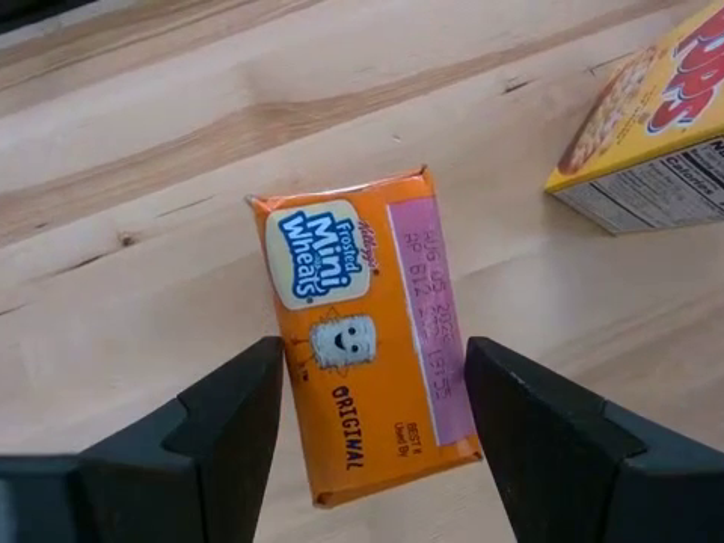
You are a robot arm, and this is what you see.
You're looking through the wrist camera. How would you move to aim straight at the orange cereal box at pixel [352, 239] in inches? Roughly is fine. 0 inches left / 1 inch up
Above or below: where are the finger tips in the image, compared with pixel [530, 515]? above
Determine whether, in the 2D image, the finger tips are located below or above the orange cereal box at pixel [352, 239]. below
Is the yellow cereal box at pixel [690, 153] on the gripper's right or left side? right
